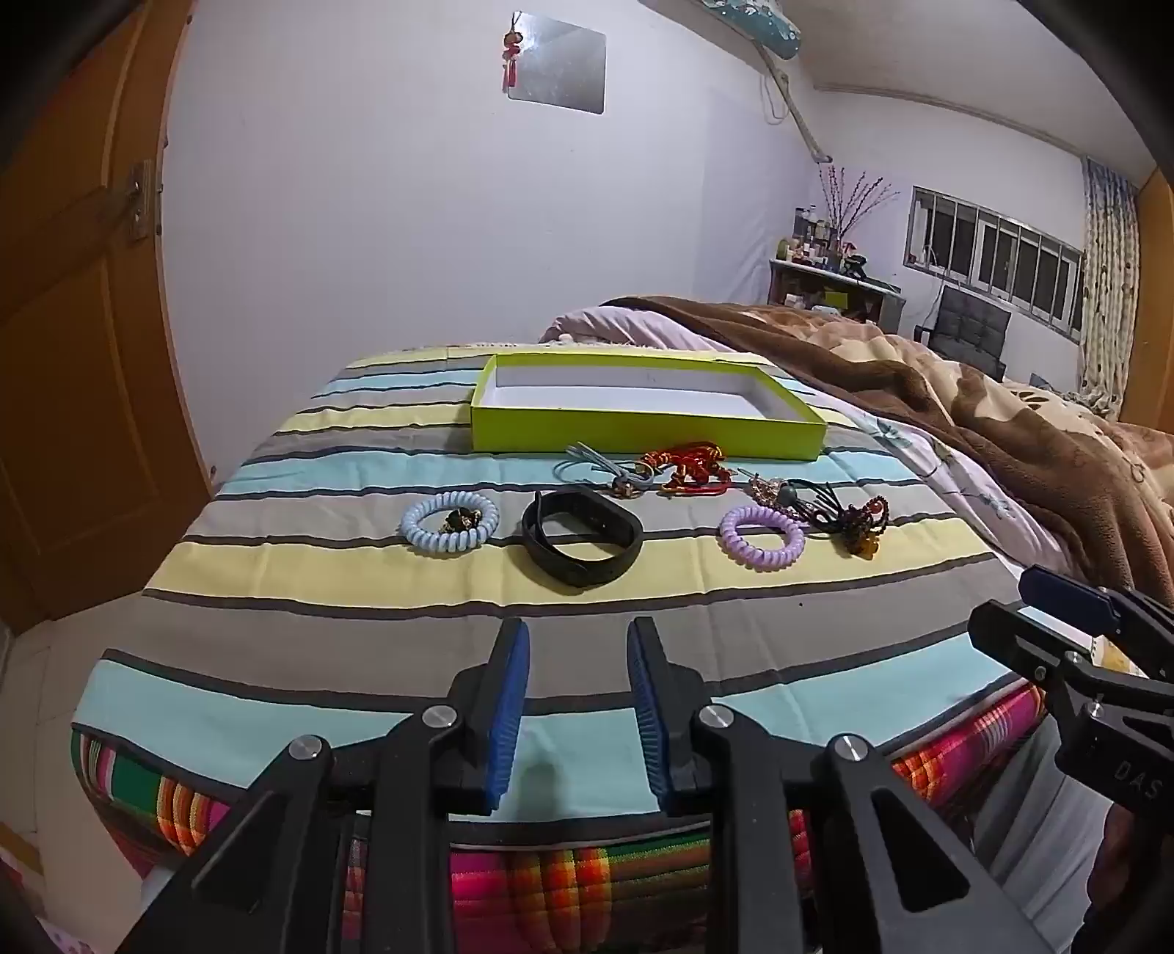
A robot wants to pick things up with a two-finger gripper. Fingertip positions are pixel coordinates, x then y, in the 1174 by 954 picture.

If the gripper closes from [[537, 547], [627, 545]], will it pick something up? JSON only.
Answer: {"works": false, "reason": "too_narrow"}

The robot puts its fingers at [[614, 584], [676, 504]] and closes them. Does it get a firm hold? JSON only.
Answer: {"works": false, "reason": "slips"}

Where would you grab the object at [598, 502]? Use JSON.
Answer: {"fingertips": [[514, 520], [648, 562]]}

